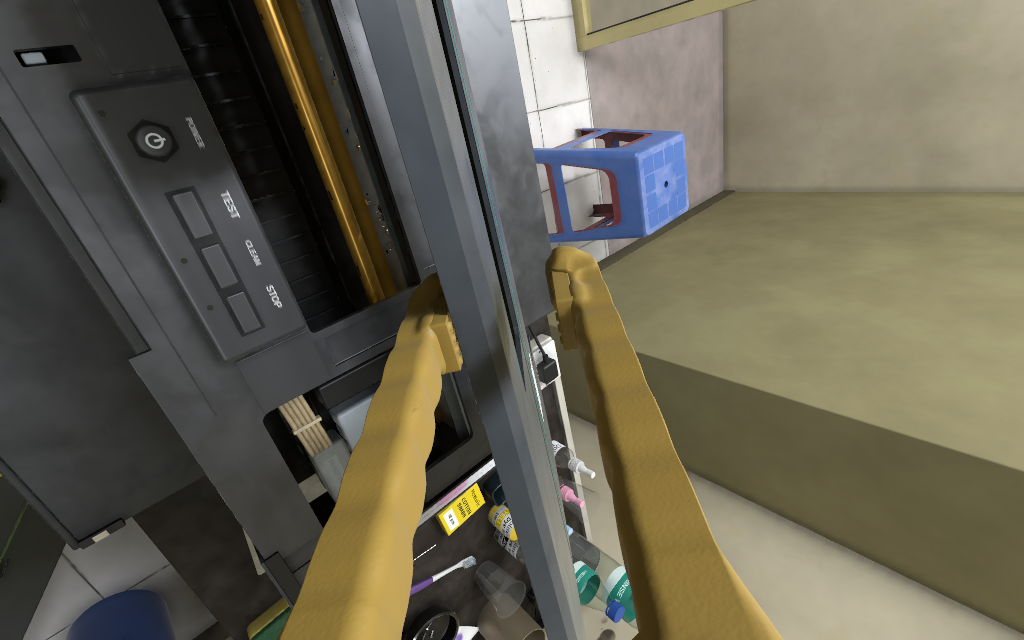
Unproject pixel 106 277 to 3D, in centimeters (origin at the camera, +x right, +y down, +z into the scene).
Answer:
(-27.0, -2.8, 30.2)

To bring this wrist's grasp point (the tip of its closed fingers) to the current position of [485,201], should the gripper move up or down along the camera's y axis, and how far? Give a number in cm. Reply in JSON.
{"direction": "up", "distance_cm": 5.9}

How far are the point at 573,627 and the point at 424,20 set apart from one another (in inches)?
10.64

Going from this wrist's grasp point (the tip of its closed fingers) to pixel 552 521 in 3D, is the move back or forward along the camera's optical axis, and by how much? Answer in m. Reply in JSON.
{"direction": "forward", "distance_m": 0.062}

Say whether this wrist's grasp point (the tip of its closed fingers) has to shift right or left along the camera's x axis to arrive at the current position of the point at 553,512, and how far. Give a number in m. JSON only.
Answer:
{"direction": "right", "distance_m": 0.026}

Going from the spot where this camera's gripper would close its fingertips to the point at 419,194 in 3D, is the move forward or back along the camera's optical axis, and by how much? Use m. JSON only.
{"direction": "back", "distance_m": 0.046}

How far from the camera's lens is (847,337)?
1.217 meters

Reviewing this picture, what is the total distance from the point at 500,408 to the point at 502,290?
0.153 meters

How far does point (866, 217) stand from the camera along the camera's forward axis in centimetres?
190.4

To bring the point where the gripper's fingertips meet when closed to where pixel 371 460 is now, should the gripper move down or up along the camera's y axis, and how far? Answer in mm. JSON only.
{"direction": "down", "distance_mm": 38}

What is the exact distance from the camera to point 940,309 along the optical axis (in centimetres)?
124.1

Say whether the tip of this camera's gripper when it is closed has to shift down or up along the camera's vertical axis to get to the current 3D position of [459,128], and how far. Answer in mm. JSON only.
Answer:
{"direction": "up", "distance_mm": 60}

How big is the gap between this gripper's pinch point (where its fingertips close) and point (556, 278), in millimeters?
28

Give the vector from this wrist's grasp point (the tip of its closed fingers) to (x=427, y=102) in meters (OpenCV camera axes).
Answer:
(-0.020, -0.048, -0.052)

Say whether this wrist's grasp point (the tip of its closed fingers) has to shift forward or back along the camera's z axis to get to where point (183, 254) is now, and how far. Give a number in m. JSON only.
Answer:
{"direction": "forward", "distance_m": 0.144}

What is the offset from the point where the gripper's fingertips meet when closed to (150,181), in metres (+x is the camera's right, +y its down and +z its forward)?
(-0.235, -0.081, 0.125)

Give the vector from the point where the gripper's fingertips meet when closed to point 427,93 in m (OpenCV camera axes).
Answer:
(-0.020, -0.050, -0.052)

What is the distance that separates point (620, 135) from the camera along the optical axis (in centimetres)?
168.7

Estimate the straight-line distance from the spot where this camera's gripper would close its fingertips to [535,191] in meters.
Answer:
0.371

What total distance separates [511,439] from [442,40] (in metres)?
0.211
